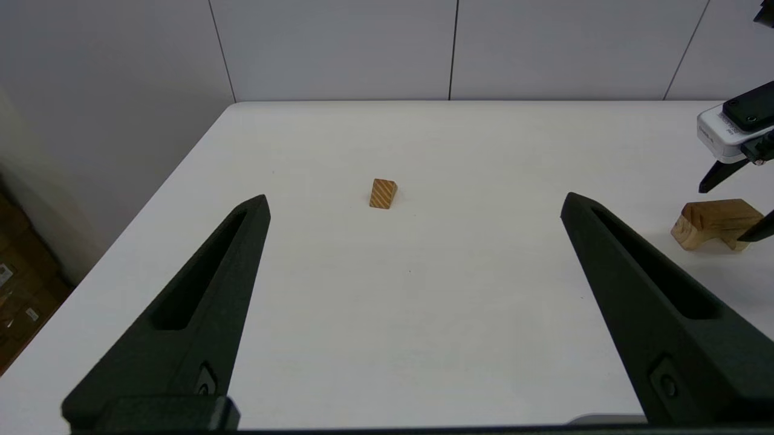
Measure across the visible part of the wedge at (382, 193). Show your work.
Real size ≈ 3.6 cm
Edge pixels: (380, 208), (386, 179)
Size in the image = sqrt((386 - 380)^2 + (208 - 179)^2) = 30 px
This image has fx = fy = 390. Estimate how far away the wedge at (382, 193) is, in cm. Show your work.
Depth = focal length * real size / size in the image = 390 * 3.6 / 30 = 46.8 cm
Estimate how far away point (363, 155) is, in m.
0.562
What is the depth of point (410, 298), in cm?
36.0
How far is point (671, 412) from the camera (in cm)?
7.6
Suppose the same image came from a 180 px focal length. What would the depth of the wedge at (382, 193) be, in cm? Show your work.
Depth = focal length * real size / size in the image = 180 * 3.6 / 30 = 21.6 cm
